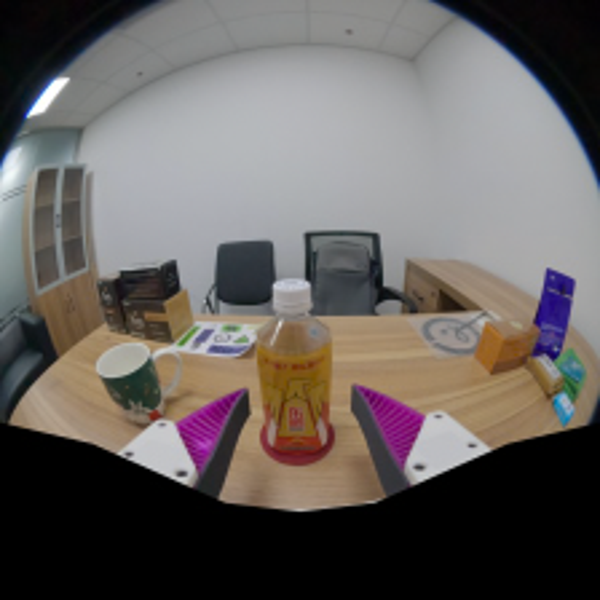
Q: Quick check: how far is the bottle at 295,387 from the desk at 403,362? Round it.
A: 0.28 m
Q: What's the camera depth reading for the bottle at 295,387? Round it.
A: 0.17 m
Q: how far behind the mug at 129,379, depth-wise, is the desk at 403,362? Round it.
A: 0.17 m
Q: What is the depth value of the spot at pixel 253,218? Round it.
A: 1.56 m
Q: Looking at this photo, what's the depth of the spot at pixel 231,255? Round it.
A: 1.39 m
